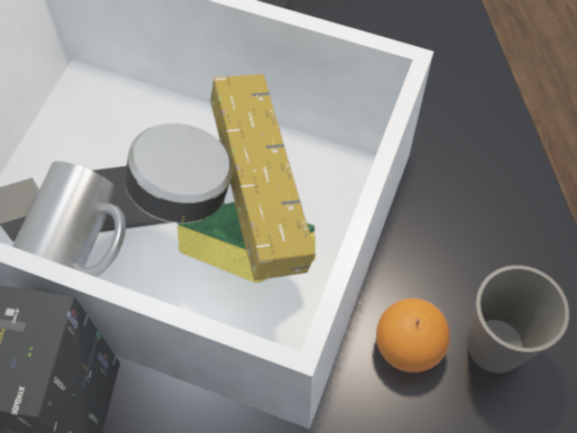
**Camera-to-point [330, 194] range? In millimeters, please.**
812 millimeters

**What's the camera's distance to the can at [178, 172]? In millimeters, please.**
634 millimeters

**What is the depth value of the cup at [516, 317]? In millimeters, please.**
732 millimeters

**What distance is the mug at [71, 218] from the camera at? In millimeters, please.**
717 millimeters

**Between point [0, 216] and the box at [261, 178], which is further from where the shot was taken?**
Point [0, 216]

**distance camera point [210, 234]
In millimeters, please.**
694 millimeters

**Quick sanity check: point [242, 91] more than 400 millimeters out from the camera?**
Yes

